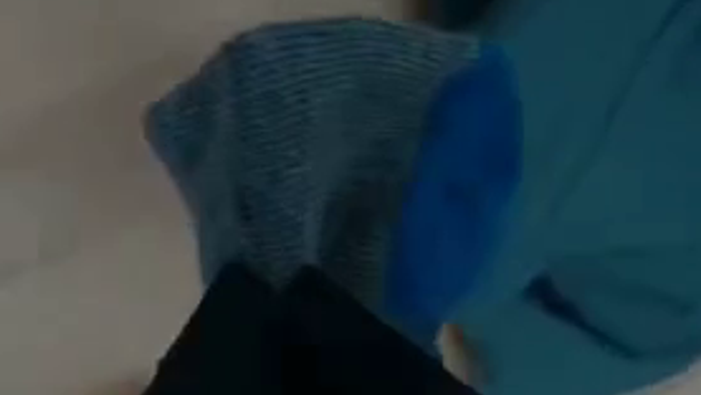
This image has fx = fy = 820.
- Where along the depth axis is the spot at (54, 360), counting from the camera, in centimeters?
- 23.1 centimeters.
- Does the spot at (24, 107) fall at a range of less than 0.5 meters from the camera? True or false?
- True.
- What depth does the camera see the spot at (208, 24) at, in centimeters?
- 22.3 centimeters.
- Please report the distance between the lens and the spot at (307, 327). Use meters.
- 0.087 meters.
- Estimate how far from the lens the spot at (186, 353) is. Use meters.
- 0.077 meters.
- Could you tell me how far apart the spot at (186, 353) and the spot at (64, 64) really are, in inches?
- 6.3 inches.
